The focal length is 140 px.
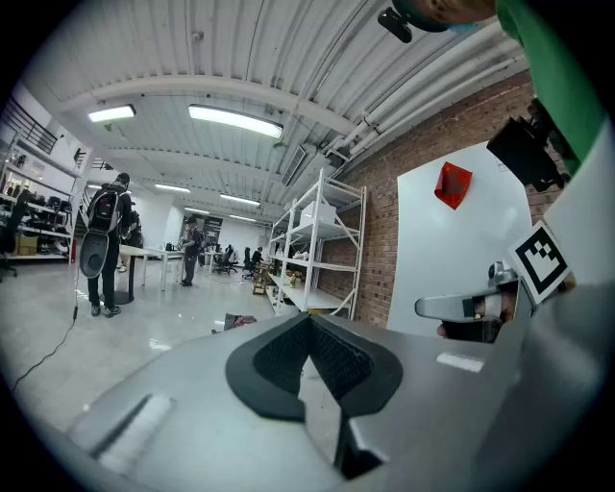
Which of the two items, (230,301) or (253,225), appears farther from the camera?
(253,225)

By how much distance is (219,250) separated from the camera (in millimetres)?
5188

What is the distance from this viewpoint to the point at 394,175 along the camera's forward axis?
132.4cm

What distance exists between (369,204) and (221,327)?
8.038 ft

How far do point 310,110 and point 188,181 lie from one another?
14.647 ft

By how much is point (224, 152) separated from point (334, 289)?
331.0cm

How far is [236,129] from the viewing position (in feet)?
6.094

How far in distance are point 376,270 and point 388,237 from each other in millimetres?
358

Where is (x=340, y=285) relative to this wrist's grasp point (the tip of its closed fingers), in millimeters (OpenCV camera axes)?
(460, 523, 1766)

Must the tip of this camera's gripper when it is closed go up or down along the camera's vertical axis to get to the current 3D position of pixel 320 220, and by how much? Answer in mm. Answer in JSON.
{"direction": "up", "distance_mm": 279}

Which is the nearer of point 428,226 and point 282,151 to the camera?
point 428,226

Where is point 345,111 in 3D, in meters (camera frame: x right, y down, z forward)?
(0.506, -1.685, 1.437)

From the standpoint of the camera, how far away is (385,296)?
1228 mm

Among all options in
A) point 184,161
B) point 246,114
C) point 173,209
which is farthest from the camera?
point 173,209

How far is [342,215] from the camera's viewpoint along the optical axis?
2096 millimetres

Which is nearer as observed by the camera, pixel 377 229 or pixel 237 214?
pixel 377 229

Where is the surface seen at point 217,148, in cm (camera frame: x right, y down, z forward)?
(-175.7, -189.3, 231.0)

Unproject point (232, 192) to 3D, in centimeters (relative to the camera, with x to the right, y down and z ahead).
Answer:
(-254.3, -174.7, 451.7)

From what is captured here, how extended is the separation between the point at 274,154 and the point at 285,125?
95.0 centimetres

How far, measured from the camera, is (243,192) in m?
4.431

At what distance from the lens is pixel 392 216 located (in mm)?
1312

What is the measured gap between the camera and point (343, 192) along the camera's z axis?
157.4cm

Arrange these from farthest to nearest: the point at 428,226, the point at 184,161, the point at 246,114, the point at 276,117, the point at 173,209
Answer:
the point at 173,209 > the point at 184,161 > the point at 276,117 > the point at 246,114 > the point at 428,226

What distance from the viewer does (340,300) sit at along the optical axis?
168.9 cm

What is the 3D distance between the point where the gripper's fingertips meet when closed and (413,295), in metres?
0.572

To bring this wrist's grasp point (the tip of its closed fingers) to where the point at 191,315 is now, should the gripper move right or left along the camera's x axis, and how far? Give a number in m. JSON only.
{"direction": "left", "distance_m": 1.635}

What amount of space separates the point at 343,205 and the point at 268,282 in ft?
9.246
